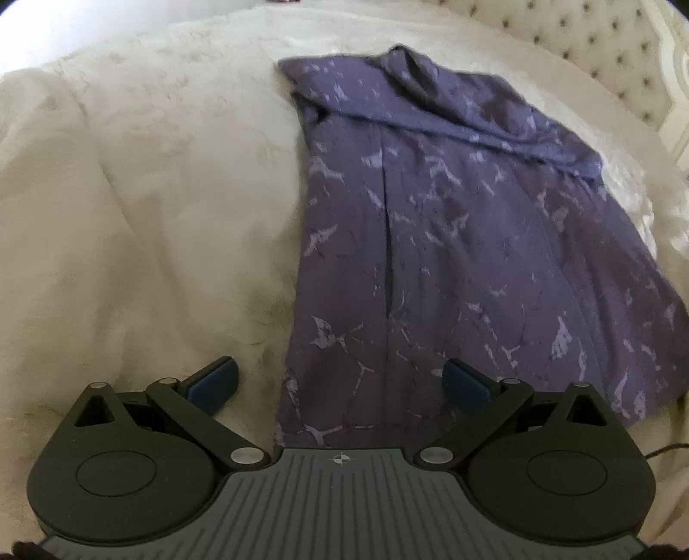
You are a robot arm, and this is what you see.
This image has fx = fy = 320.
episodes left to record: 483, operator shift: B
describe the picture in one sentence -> A gripper with two dark fingers is over a cream-covered bed where a purple garment with a pale pattern is laid out, with a tufted headboard behind.
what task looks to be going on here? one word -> Folding
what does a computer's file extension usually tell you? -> The file's type or format
The cream bedspread @ (142, 207) — depth? Measure in m. Reply in plain English. -> About 0.197 metres.
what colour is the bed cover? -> The bed cover is cream.
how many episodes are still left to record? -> 483 episodes
checking depth order, the surface at (426, 300) or the surface at (373, 134) nearer the camera? Reply in plain English. -> Going with the surface at (426, 300).
